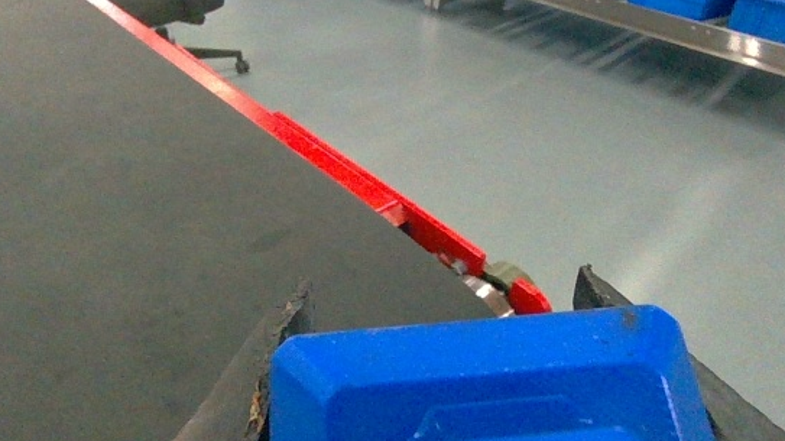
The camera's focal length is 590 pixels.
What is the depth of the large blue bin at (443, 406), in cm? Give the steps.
Real size ≈ 4.7 cm
Opposite edges: (272, 406), (703, 406)
Size in pixels = 703 - 272 = 431 px
Distance from the camera = focal length · real size / size in pixels = 590 · 4.7 / 431 = 6.4 cm
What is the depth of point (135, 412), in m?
0.37
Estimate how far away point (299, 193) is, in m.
0.57
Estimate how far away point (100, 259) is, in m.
0.48
